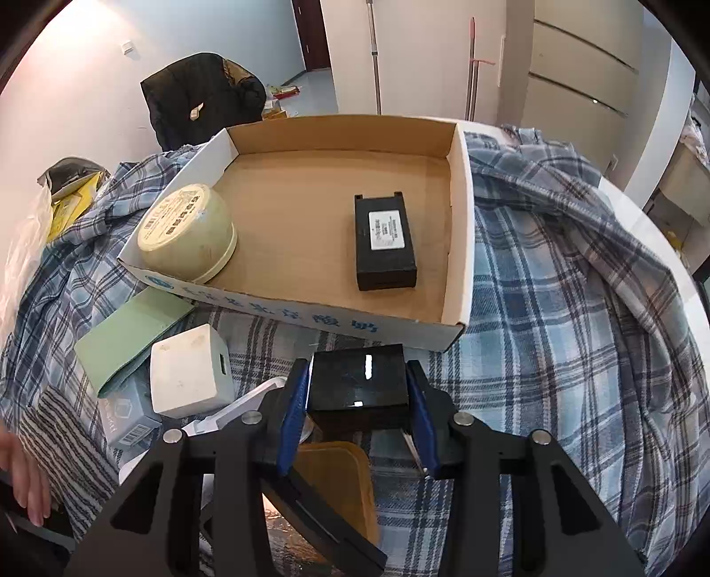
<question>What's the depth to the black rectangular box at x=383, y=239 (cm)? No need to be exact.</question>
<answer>About 16cm from the camera.</answer>
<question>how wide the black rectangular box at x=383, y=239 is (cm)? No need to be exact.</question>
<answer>Probably around 3cm.</answer>
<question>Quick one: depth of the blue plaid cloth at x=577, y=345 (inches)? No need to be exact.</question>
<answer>5in or so.</answer>
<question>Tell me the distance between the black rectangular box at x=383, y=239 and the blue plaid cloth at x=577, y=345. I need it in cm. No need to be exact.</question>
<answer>About 14cm, straight-line.</answer>
